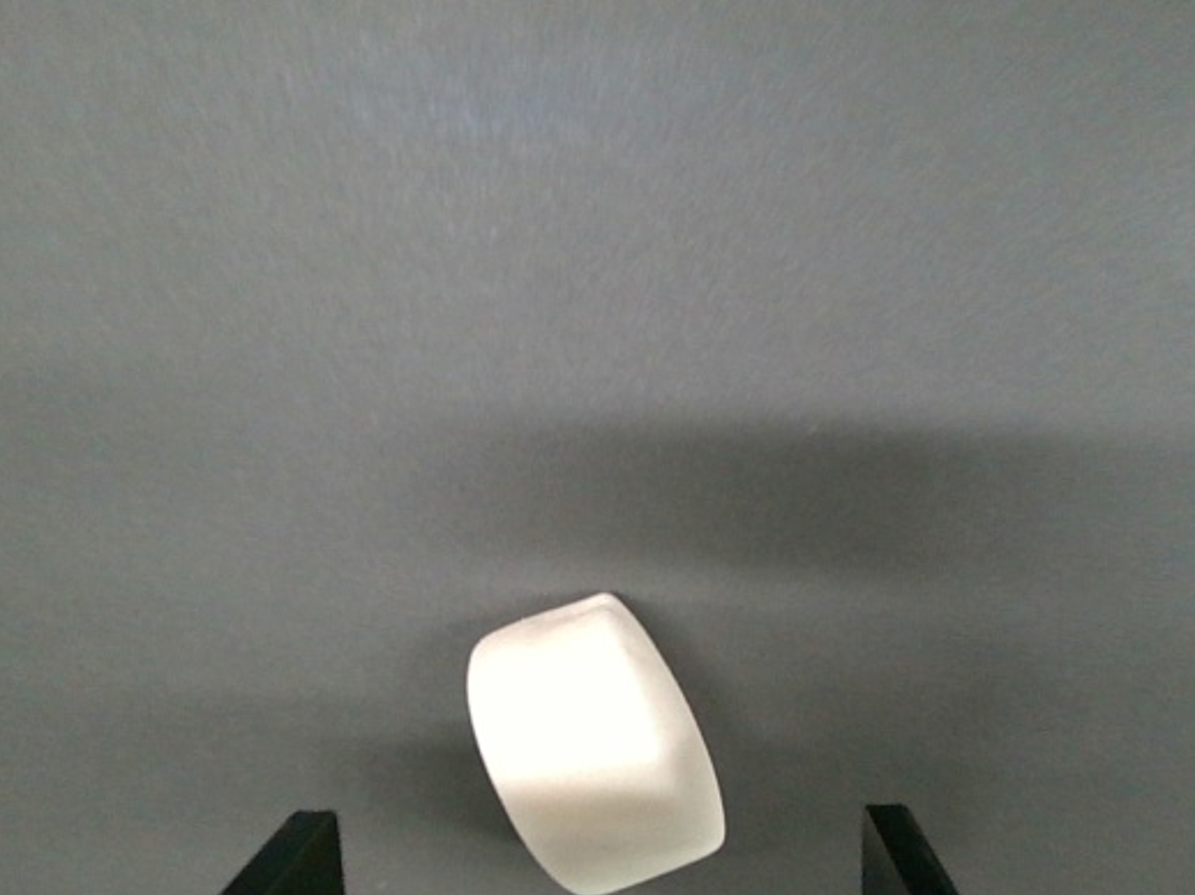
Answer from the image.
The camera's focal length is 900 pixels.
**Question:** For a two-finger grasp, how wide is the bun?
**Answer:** about 4.1 centimetres

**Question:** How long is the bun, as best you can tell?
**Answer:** about 5.8 centimetres

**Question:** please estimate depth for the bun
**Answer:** about 17.0 centimetres

